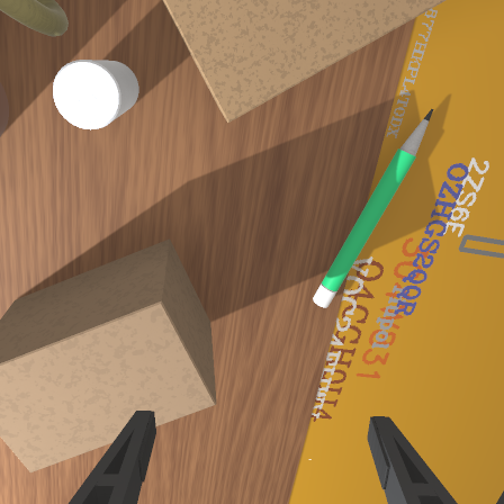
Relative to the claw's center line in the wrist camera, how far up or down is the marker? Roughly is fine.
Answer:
Up: 18 millimeters
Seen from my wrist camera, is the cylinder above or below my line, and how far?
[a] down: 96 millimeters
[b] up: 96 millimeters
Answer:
b
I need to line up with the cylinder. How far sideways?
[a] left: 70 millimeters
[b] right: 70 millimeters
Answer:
a
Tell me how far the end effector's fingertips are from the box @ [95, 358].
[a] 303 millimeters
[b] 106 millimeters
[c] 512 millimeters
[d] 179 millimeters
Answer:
b
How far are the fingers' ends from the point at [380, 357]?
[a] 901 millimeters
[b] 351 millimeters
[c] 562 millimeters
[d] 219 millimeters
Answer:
d
